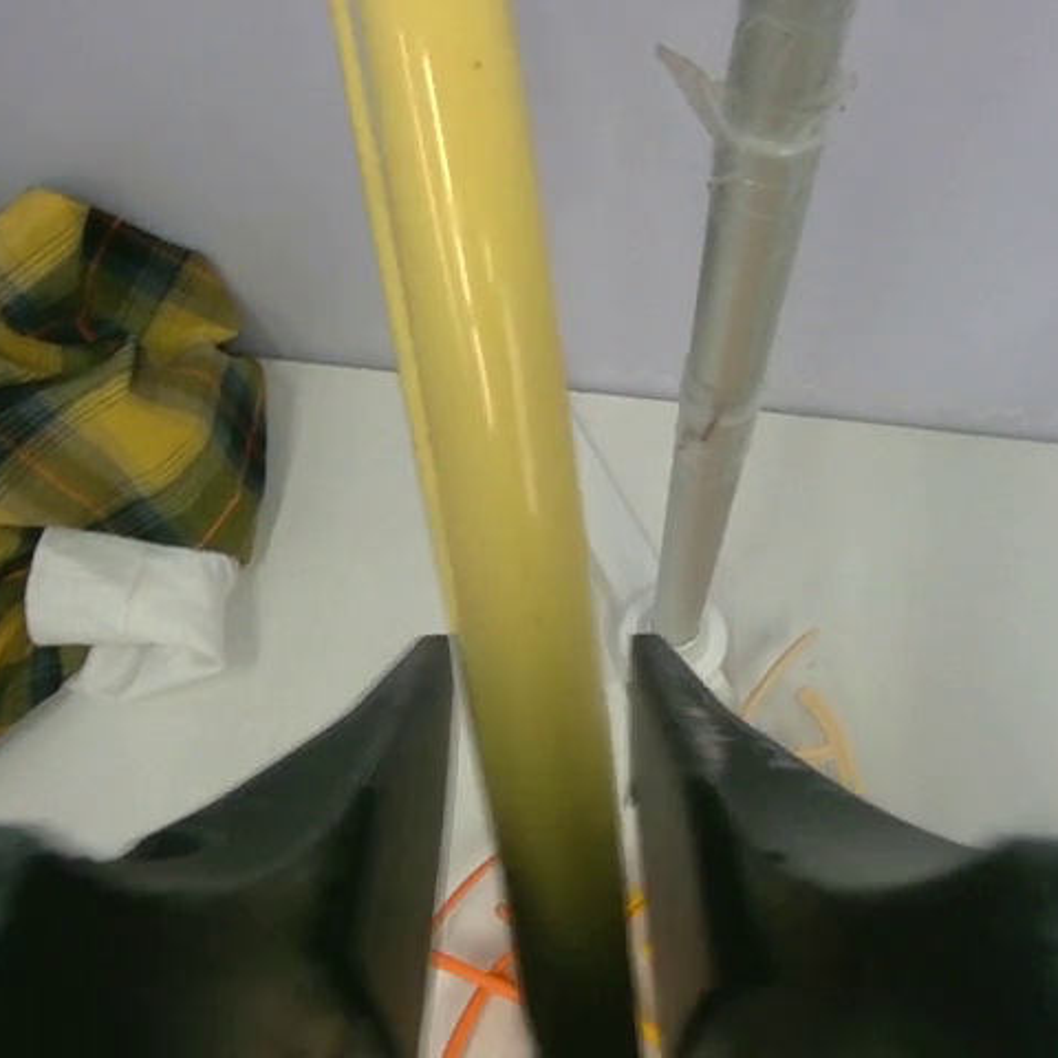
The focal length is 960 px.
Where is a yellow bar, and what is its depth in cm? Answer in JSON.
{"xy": [463, 221], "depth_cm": 9.1}
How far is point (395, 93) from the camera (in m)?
0.09
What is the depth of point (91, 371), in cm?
44.7
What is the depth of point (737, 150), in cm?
18.3
